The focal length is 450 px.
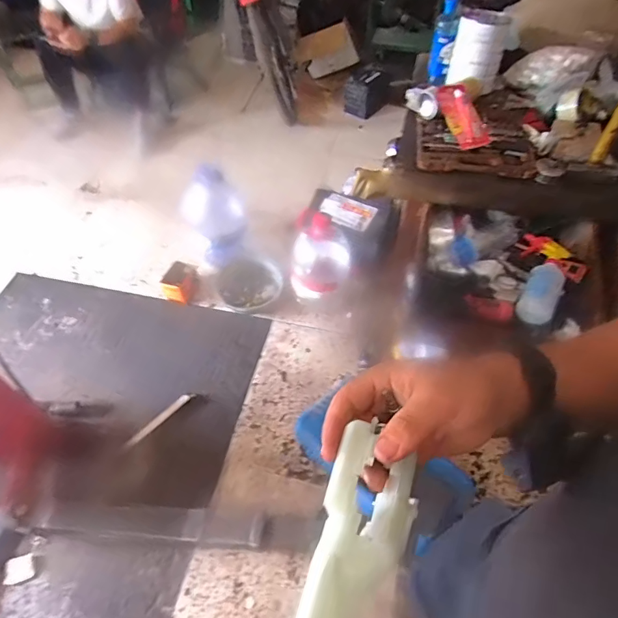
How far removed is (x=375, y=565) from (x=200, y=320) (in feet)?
5.133

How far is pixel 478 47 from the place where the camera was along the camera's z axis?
120.3 cm

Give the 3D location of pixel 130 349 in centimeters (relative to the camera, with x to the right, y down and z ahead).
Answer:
(-64.9, 14.8, 165.0)

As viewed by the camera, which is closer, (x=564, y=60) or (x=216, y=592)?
(x=564, y=60)

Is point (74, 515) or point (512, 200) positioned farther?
point (74, 515)

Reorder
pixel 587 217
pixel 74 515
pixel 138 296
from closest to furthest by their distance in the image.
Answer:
pixel 587 217 → pixel 74 515 → pixel 138 296

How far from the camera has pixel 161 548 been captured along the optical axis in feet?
4.406

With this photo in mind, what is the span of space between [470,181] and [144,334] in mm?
1240

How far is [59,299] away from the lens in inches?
74.80

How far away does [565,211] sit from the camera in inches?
41.54

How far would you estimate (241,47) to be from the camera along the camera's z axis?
2.327 meters

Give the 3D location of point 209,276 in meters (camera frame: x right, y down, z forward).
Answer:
(-0.415, -0.134, 1.889)

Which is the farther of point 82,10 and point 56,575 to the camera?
point 82,10

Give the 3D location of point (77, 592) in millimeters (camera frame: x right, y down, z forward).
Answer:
(-653, 799, 1278)

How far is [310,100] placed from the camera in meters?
2.607

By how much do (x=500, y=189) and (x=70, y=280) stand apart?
5.872ft

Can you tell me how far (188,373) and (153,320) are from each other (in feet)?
0.857

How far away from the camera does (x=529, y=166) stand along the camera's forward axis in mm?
1054

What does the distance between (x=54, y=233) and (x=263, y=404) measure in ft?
4.075

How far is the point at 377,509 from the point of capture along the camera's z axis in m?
0.300

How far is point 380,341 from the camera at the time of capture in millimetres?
1856

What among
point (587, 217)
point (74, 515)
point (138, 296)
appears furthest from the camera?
point (138, 296)

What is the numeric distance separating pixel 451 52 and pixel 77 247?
1.672 meters
